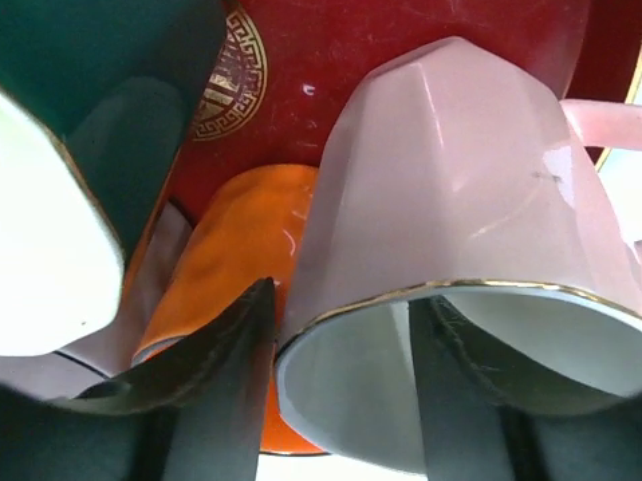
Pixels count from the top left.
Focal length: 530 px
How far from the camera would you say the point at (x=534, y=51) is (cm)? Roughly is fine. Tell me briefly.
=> About 17 centimetres from the camera.
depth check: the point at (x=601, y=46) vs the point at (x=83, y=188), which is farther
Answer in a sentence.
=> The point at (x=601, y=46) is further.
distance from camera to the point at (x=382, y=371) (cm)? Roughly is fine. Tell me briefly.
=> Around 15 centimetres.
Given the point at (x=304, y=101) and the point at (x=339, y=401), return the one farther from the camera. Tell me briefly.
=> The point at (x=304, y=101), by depth.
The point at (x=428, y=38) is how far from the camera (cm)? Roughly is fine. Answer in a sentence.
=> I'd estimate 17 centimetres.
